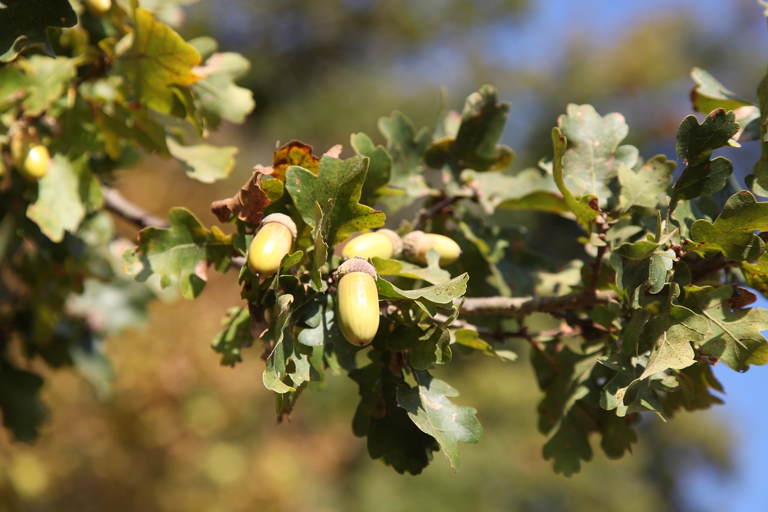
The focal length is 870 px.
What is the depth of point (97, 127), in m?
0.370
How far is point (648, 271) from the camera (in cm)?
27.1
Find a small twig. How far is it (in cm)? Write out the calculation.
Pixel: (600, 253)
Edge pixels: (593, 292), (605, 213)
Size in pixels = √((605 - 593)² + (292 - 213)²) = 80 px
Actual size ≈ 2.7 cm
Depth = focal length · actual size / size in pixels = 870 · 2.7 / 80 = 29.4 cm
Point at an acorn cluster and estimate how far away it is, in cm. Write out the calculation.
Pixel: (353, 269)
Edge pixels: (248, 257), (455, 260)
Size in pixels = √((455 - 248)² + (260 - 257)²) = 207 px
Actual size ≈ 6.4 cm
Depth = focal length · actual size / size in pixels = 870 · 6.4 / 207 = 26.9 cm
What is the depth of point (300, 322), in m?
0.277
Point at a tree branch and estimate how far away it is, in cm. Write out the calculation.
Pixel: (535, 304)
Edge pixels: (461, 308), (615, 298)
Size in pixels = √((615 - 461)² + (308 - 298)²) = 154 px
Actual size ≈ 5.5 cm
Depth = focal length · actual size / size in pixels = 870 · 5.5 / 154 = 31.1 cm
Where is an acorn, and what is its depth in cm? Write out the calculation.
Pixel: (357, 301)
Edge pixels: (355, 257), (360, 346)
Size in pixels = √((360 - 355)² + (346 - 257)²) = 89 px
Actual size ≈ 2.7 cm
Depth = focal length · actual size / size in pixels = 870 · 2.7 / 89 = 26.4 cm
